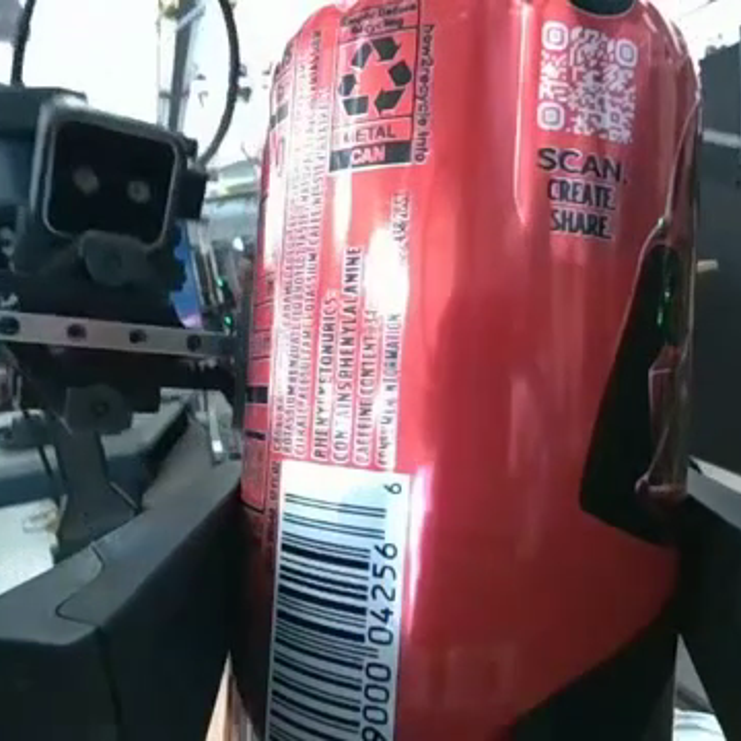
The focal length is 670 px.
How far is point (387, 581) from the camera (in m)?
0.080
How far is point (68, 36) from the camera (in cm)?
328.9
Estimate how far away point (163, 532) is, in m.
0.078
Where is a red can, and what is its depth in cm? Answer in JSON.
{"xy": [464, 470], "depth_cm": 8.0}
